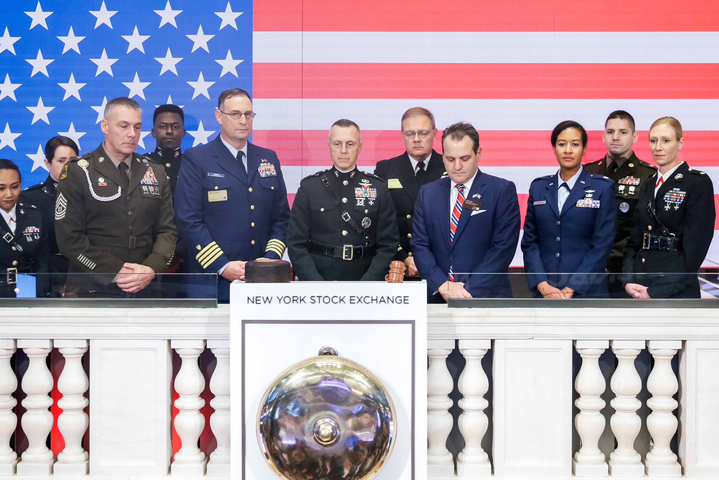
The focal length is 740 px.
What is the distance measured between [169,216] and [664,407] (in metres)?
2.42

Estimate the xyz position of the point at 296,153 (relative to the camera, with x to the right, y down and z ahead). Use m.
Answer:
(-0.36, -0.49, 4.26)

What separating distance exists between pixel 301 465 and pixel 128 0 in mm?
3400

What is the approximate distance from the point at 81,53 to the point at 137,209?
1281 millimetres

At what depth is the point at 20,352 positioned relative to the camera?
2117 millimetres

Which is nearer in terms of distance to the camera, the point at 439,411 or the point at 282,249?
the point at 439,411

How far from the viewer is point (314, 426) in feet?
5.37

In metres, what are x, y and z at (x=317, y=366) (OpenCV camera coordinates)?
(-0.10, 0.29, 1.70)

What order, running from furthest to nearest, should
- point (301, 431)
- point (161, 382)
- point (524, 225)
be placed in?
point (524, 225) > point (161, 382) > point (301, 431)

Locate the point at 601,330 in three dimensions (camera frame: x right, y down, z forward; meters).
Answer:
(0.67, 0.25, 2.04)

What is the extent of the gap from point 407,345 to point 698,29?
135 inches

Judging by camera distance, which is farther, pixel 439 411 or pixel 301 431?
pixel 439 411

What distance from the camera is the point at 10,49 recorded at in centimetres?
424

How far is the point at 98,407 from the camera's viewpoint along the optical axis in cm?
204

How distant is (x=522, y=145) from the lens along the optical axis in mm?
4333

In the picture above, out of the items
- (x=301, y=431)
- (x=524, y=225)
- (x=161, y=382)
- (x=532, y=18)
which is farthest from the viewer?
(x=532, y=18)

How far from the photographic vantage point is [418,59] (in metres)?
4.30

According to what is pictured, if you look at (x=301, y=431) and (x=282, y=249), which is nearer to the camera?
(x=301, y=431)

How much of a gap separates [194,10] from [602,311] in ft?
10.2

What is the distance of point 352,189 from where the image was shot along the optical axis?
3574 mm

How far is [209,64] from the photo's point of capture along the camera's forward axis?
427cm

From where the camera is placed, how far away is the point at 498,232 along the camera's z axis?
341cm

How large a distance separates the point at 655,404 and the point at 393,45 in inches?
110
